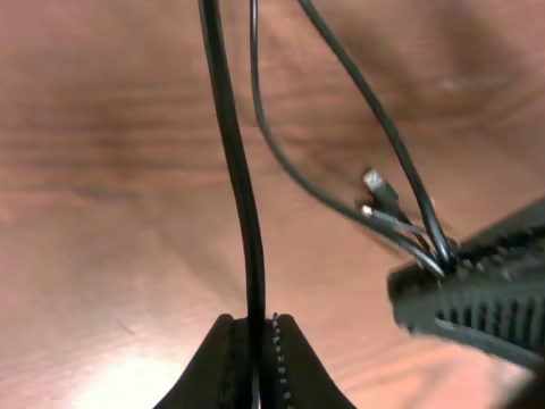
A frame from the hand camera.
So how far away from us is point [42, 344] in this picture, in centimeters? 20.5cm
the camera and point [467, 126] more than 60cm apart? No
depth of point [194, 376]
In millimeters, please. 63mm
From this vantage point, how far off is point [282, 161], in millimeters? 274mm
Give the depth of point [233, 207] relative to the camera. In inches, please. 10.1in
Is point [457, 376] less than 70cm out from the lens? Yes
